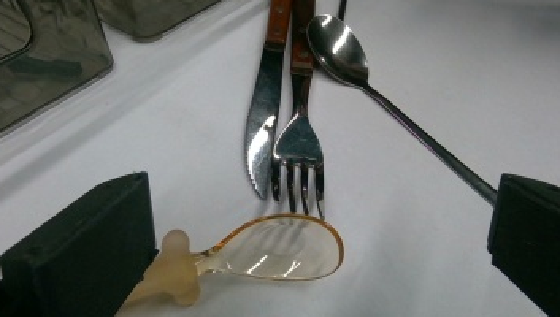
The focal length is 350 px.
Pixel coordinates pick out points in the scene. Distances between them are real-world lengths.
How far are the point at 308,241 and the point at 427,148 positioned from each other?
8.8 centimetres

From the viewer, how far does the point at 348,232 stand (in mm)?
143

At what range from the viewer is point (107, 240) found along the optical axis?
2.72 inches

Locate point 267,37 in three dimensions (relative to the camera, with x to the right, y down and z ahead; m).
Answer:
(-0.008, -0.075, 0.214)

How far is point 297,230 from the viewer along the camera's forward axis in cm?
13.2

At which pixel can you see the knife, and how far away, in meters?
(262,114), 0.177 meters

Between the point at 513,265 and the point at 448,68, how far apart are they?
0.597ft

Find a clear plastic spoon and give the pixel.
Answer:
(272,249)

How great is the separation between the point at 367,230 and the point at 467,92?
4.91 inches

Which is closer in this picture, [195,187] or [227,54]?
[195,187]

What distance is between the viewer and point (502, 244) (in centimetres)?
7.5

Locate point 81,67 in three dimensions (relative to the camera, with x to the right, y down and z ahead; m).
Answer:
(-0.101, -0.047, 0.179)

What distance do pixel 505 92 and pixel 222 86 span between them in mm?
175

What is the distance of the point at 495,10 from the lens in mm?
283

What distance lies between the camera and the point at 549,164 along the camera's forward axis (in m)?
0.177

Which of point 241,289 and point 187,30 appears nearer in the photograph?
point 241,289

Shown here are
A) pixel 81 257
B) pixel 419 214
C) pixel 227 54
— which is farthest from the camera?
pixel 227 54

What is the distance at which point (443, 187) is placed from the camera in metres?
0.161

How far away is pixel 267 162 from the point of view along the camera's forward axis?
0.160 m
